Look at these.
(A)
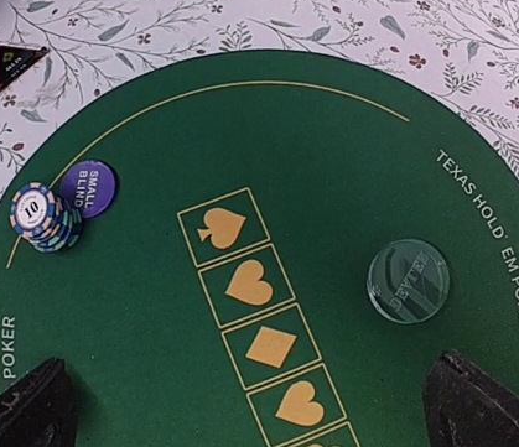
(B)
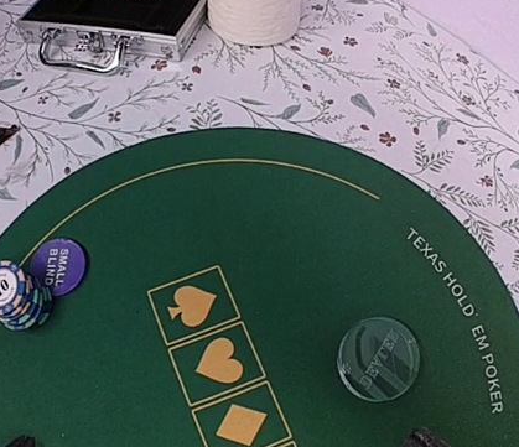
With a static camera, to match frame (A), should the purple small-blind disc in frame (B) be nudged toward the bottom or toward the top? Toward the top
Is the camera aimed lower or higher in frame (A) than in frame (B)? Lower
